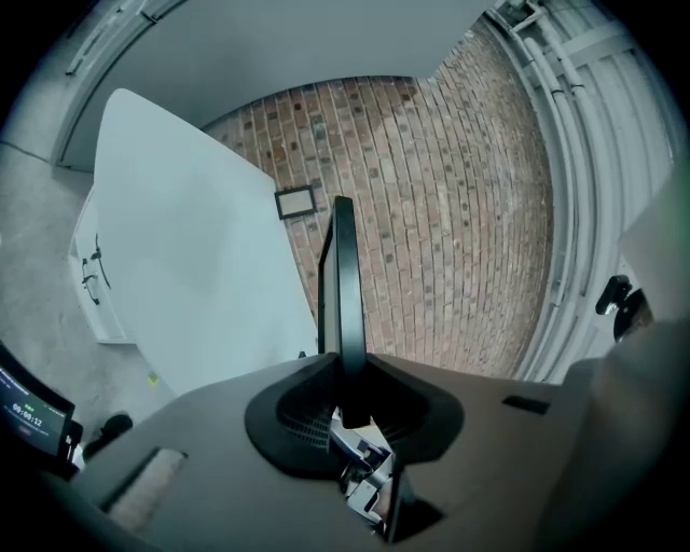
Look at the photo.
(1) What is the distance between the camera and the point at (272, 297), in centimeters?
Solution: 42.3 cm
(2) Taking depth into account, what's the distance between the point at (416, 154) and the point at (454, 168), in centimeters?
Solution: 19.7 cm
(3) Verify: the point at (362, 157) has smaller depth from the camera than the point at (398, 274). Reply YES or NO.
Solution: YES
(4) Can you estimate how far the point at (398, 274) is from the point at (304, 238), in centimeters?
Solution: 44.2 cm
(5) What is the depth value of the point at (319, 190), in centimeters?
Solution: 60.8 cm
(6) Depth to the point at (416, 154), please. (Unit: centimeters)
Solution: 57.6 cm
(7) So how far away from us is the point at (454, 168) in this picture, in centimeters?
Solution: 59.4 cm
(8) How far away from the viewer does the point at (304, 238) sit, in centimeters?
Solution: 66.0 cm
